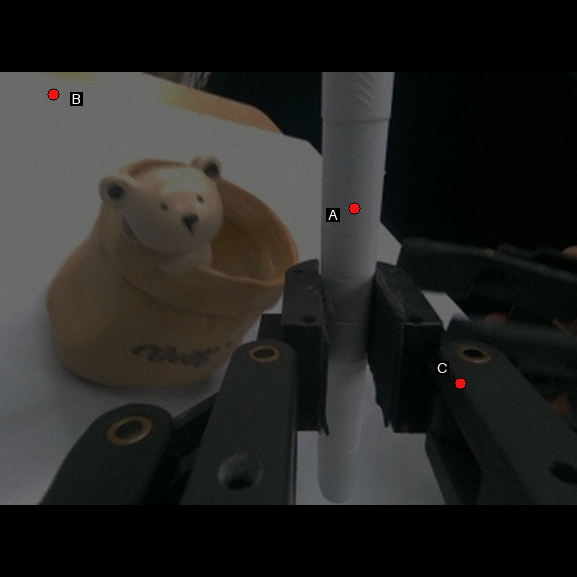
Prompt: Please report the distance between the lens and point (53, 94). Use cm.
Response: 28.5 cm.

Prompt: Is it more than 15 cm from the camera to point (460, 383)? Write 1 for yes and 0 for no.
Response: 0

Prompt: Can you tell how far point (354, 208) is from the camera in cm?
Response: 9.2 cm.

